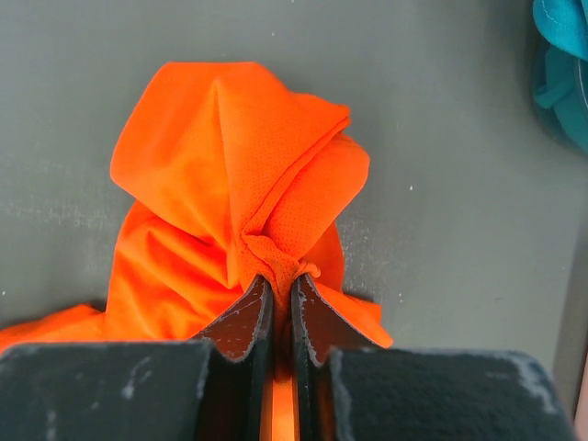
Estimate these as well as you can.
Q1. Estimate the distance from the camera to the spot at (41, 337). Answer in millimeters. Answer in JSON.
A1. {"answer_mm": 241}

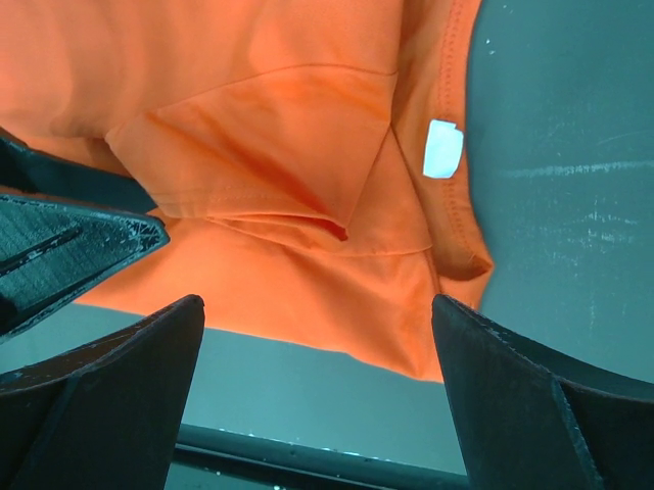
Q2. Estimate the distance from the camera to the spot at (166, 294). Answer in millimeters. Answer in JSON.
A2. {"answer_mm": 273}

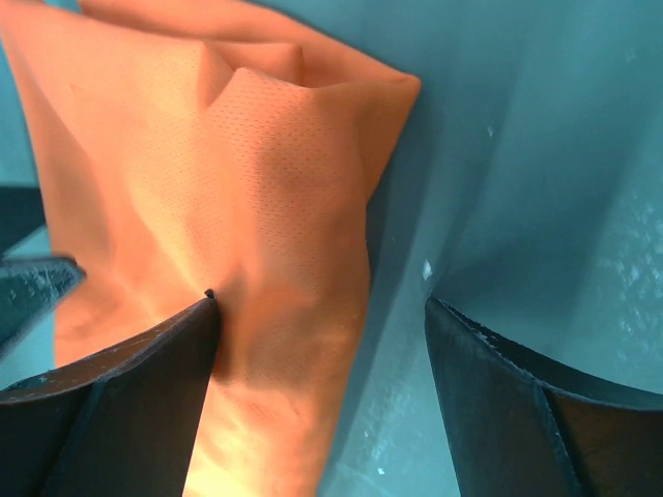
Q3. Estimate the distance from the camera to the spot at (450, 78). Answer in millimeters. Answer in JSON.
A3. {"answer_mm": 123}

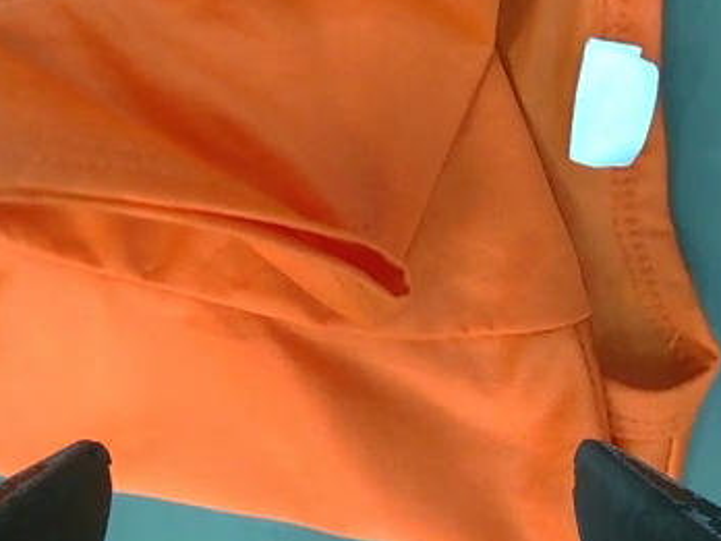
Q4. Estimate the distance from the camera to the spot at (131, 237). Answer in millimeters. Answer in JSON.
A4. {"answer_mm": 217}

